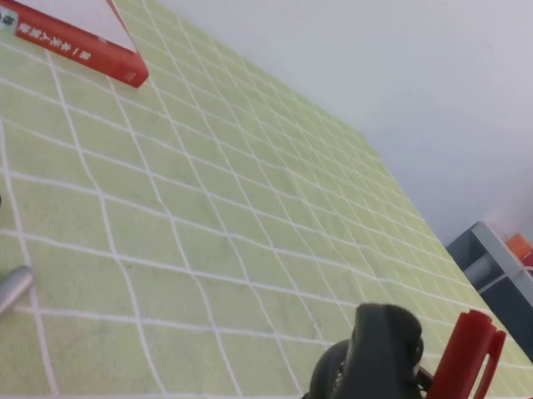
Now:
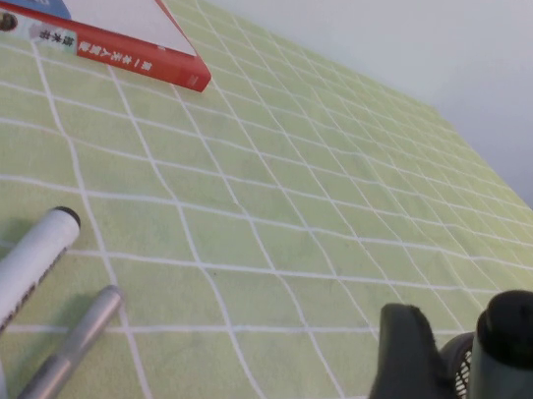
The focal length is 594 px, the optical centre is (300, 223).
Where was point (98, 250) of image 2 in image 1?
[15, 230]
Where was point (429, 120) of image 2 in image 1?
[356, 145]
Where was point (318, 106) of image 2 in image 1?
[251, 118]
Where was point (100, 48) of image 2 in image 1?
[40, 32]
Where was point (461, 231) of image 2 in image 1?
[372, 253]
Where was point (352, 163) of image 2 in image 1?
[278, 177]
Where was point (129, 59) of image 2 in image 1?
[68, 46]
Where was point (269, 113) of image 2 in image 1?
[203, 118]
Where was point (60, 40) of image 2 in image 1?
[0, 19]
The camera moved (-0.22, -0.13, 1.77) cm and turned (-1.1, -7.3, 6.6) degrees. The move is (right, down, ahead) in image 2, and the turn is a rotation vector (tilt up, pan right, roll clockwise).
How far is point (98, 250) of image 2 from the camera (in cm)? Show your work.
In image 1: (15, 230)
Lens distortion: small
Without the rotation = (15, 230) rotated by (1.1, 7.3, -6.6) degrees = (105, 245)
Disparity in x = 105 - 98 = 7 px, too small to triangulate
Depth by eye ≈ 24.9 cm
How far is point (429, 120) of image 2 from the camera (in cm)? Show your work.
In image 1: (356, 145)
Lens distortion: small
Without the rotation = (356, 145) rotated by (1.1, 7.3, -6.6) degrees = (423, 121)
Disparity in x = 423 - 429 = -6 px, too small to triangulate
Depth by eye ≈ 80.9 cm
